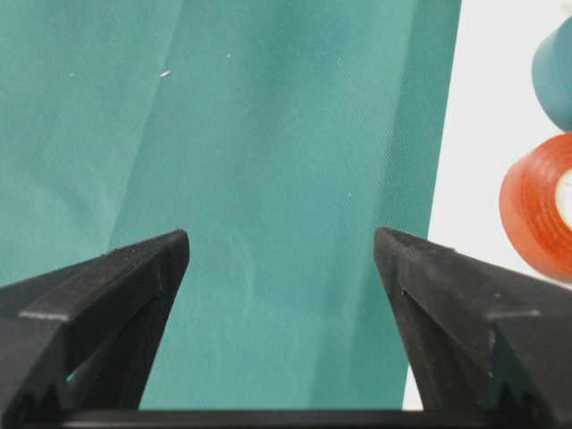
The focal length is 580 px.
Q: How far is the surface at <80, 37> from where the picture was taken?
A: about 27.3 centimeters
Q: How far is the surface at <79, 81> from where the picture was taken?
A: about 26.8 centimeters
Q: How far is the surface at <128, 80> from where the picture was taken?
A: about 27.2 centimeters
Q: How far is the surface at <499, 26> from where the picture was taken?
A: about 31.9 centimeters
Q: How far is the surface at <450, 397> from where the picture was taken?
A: about 11.6 centimeters
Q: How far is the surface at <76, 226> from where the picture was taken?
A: about 25.4 centimeters
